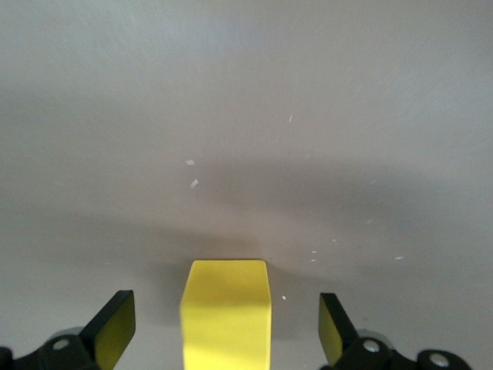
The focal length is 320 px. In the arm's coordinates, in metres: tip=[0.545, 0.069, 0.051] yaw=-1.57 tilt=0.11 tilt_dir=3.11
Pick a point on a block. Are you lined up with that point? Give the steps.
Block: pixel (226, 314)
Going straight down, the gripper lands at: (230, 296)
Error right in the image ≈ -0.002 m
Error up in the image ≈ -0.006 m
Image right, in the arm's axes = (cos(yaw), sin(yaw)) = (cos(-1.57), sin(-1.57)) = (0.001, -1.000)
Image up, in the arm's axes = (-sin(yaw), cos(yaw)) = (1.000, 0.001)
Move = error right × image right + error up × image up = -0.002 × (0.001, -1.000) + (-0.006) × (1.000, 0.001) = (-0.006, 0.002) m
Goal = tip + move = (0.545, 0.069) + (-0.006, 0.002) = (0.539, 0.071) m
Length of the move = √((-0.006)² + 0.002²) = 0.006 m
Lined up (within 0.02 m)? 0.006 < 0.02, so yes
